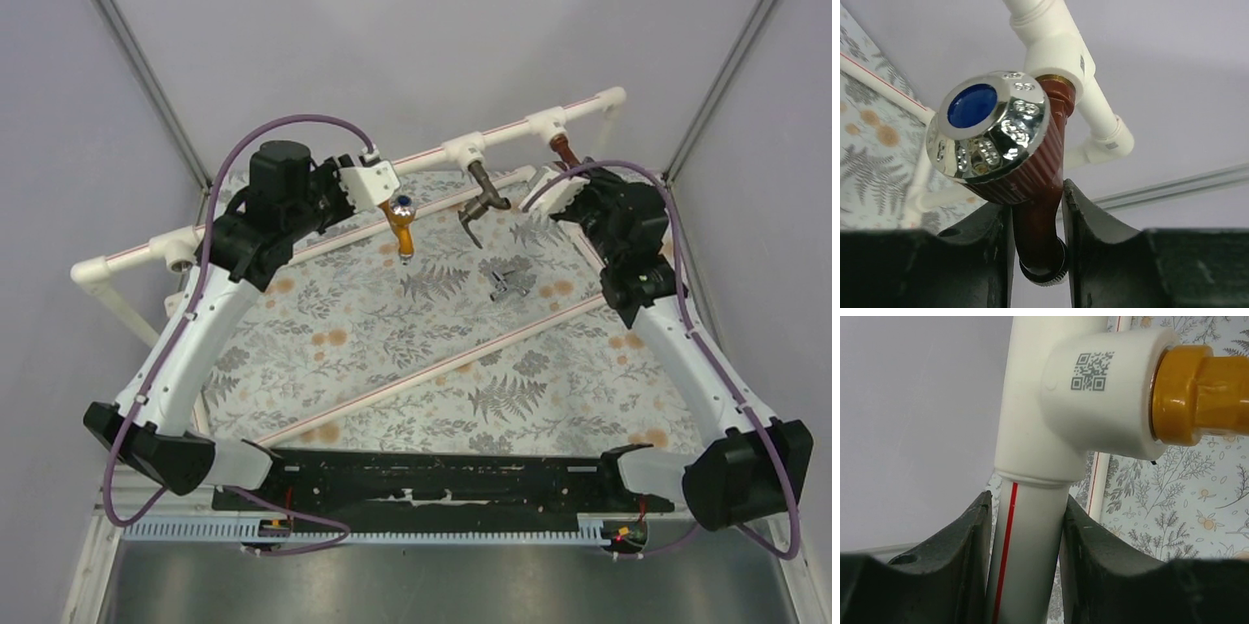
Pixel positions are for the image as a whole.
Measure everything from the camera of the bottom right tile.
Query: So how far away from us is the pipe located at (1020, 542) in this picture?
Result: 0.112 meters
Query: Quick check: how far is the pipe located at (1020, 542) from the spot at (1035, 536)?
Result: 0.006 meters
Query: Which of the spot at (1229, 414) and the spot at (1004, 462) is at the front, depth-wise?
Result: the spot at (1229, 414)
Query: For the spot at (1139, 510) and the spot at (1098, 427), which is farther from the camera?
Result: the spot at (1139, 510)
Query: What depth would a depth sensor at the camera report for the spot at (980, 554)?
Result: 0.103 meters
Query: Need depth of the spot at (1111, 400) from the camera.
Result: 0.087 meters
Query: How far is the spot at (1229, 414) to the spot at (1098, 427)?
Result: 0.033 meters
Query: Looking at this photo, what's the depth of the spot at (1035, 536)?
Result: 0.113 meters
